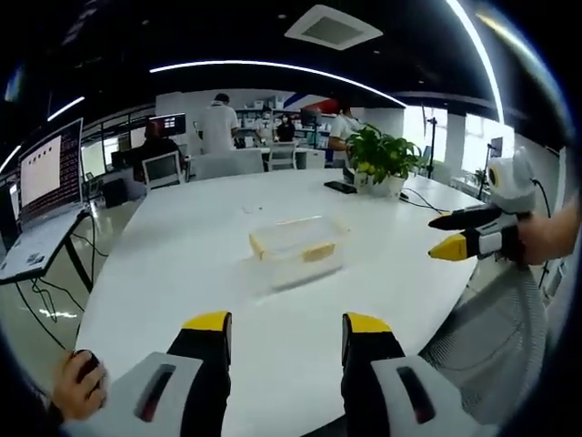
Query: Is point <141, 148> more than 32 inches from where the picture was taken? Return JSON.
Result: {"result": true}
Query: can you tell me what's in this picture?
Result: a gripper with yellow-tipped jaws faces a clear container on a white table, with a leafy green plant, a laptop and several people around the room.
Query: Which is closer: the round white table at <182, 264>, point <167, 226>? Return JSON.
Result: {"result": "round white table at <182, 264>"}
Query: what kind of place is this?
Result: it's an open office or lab space with desks, chairs and people in the background.
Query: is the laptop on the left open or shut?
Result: it's open
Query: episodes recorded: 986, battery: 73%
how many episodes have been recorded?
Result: 986 episodes have been recorded.
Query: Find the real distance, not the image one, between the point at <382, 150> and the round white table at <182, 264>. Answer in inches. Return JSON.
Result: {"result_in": 32.7}
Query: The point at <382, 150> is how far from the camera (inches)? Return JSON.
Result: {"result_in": 28.0}
